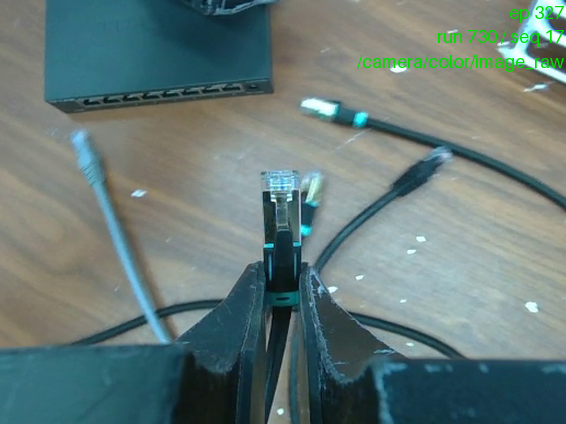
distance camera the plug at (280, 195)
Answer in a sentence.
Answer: It's 131 mm away.
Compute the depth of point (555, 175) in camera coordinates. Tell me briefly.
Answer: 281 mm from the camera.
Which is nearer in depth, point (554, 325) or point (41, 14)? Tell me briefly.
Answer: Point (554, 325), by the look of it.
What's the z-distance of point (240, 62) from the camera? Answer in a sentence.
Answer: It's about 294 mm away.
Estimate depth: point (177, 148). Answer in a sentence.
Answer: Point (177, 148) sits about 310 mm away.
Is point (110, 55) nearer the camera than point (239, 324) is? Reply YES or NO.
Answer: NO
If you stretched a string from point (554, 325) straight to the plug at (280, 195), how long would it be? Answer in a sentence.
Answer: They're about 235 mm apart.
